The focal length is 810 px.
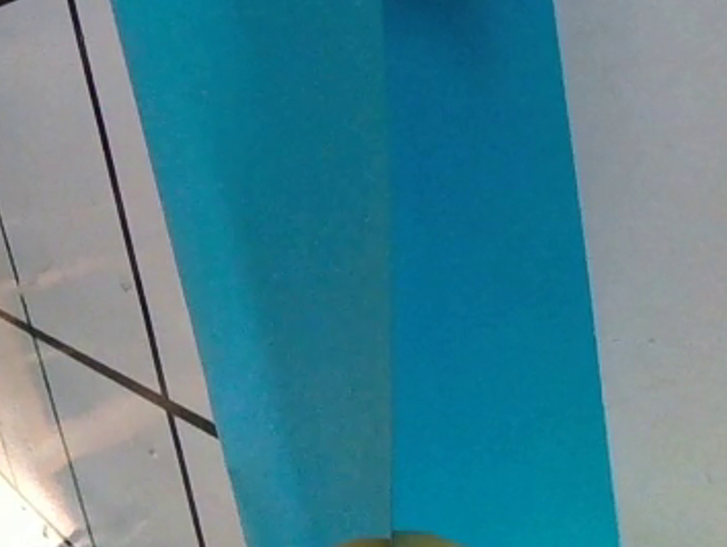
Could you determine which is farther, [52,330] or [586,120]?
[52,330]

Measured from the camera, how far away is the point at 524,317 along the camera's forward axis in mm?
97

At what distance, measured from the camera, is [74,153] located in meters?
0.194

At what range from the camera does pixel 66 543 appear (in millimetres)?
332

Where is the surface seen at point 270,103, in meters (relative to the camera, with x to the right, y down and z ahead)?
(-0.014, -0.025, 0.121)

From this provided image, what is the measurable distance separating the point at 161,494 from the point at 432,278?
0.489 feet

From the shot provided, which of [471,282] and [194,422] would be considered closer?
[471,282]

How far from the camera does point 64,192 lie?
20.7 centimetres

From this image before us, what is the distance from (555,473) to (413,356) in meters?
0.023

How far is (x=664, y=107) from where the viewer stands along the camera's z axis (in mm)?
76

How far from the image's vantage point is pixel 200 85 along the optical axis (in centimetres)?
13.9

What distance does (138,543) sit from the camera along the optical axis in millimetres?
253

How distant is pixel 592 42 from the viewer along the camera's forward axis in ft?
0.262

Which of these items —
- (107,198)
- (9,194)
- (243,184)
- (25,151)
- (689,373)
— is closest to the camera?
(689,373)

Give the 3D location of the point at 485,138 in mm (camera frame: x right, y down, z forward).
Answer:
(14, -15, 92)

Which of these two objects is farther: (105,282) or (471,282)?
(105,282)

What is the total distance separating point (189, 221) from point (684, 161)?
0.104 m

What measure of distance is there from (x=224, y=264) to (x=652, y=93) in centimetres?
9.3

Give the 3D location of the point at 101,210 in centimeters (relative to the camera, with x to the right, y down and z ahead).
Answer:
(-6.2, -1.5, 19.2)

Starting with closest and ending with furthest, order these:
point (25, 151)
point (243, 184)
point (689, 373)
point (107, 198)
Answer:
point (689, 373) < point (243, 184) < point (107, 198) < point (25, 151)

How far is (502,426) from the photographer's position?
0.336ft

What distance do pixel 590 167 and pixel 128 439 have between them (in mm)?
179

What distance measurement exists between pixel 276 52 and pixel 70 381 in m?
0.172
